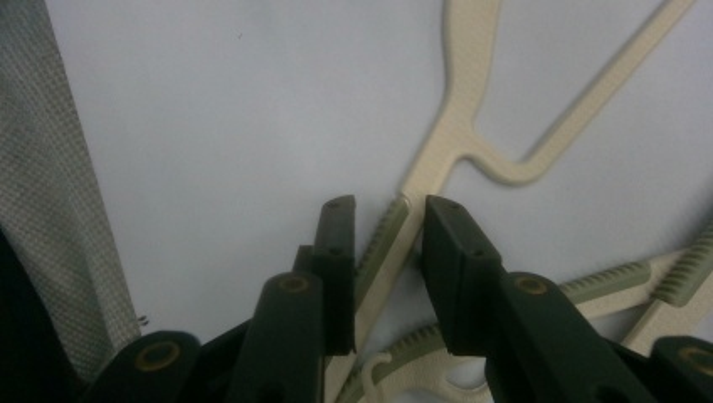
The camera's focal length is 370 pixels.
What's the distance to the point at (209, 291) from the camera position?
around 11.0 cm
What's the distance to the point at (365, 271) from the camera position?
around 10.7 cm
What's the distance to the point at (58, 175) from the camera position?
around 16.2 cm
What's the distance to the point at (63, 123) from the camera position?
around 15.9 cm
